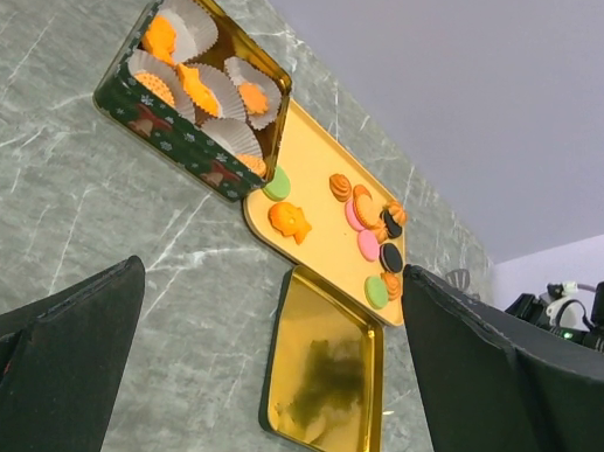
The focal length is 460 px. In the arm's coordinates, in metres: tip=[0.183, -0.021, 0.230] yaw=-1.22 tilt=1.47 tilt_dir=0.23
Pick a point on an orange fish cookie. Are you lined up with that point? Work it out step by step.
Orange fish cookie: at (286, 216)
Going straight down, the gripper lands at: (7, 366)
Offset right in the picture: about 0.223 m
Offset up in the picture: about 0.197 m
Picture right, in the arm's axes = (cos(yaw), sin(yaw)) = (cos(-1.22), sin(-1.22)) = (0.344, -0.939)
Picture up, in the arm's axes = (-sin(yaw), cos(yaw)) = (0.939, 0.344)
Move = offset right * picture right + offset up * picture up = 0.223 * (0.344, -0.939) + 0.197 * (0.939, 0.344) = (0.262, -0.142) m
Target = tip + move = (0.183, -0.021) + (0.262, -0.142) = (0.445, -0.163) m
Distance to move = sqrt(0.262^2 + (-0.142)^2) = 0.298 m
Lined up (within 0.02 m)? 0.298 >= 0.02, so no
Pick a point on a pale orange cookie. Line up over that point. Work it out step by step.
Pale orange cookie: at (256, 164)
Going straight down, the gripper lands at: (7, 366)
Offset right in the picture: about 0.159 m
Offset up in the picture: about 0.225 m
Picture right, in the arm's axes = (cos(yaw), sin(yaw)) = (cos(-1.22), sin(-1.22)) = (0.344, -0.939)
Picture up, in the arm's axes = (-sin(yaw), cos(yaw)) = (0.939, 0.344)
Move = offset right * picture right + offset up * picture up = 0.159 * (0.344, -0.939) + 0.225 * (0.939, 0.344) = (0.266, -0.072) m
Target = tip + move = (0.183, -0.021) + (0.266, -0.072) = (0.449, -0.093) m
Distance to move = sqrt(0.266^2 + (-0.072)^2) = 0.276 m
Lined up to begin with (within 0.02 m)? 0.276 >= 0.02, so no
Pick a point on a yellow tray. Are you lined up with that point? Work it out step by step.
Yellow tray: at (326, 361)
Going straight down, the gripper lands at: (7, 366)
Offset right in the picture: about 0.310 m
Offset up in the picture: about 0.058 m
Picture right, in the arm's axes = (cos(yaw), sin(yaw)) = (cos(-1.22), sin(-1.22)) = (0.344, -0.939)
Picture up, in the arm's axes = (-sin(yaw), cos(yaw)) = (0.939, 0.344)
Move = offset right * picture right + offset up * picture up = 0.310 * (0.344, -0.939) + 0.058 * (0.939, 0.344) = (0.161, -0.271) m
Target = tip + move = (0.183, -0.021) + (0.161, -0.271) = (0.344, -0.292) m
Distance to move = sqrt(0.161^2 + (-0.271)^2) = 0.315 m
Lined up (within 0.02 m)? 0.315 >= 0.02, so no
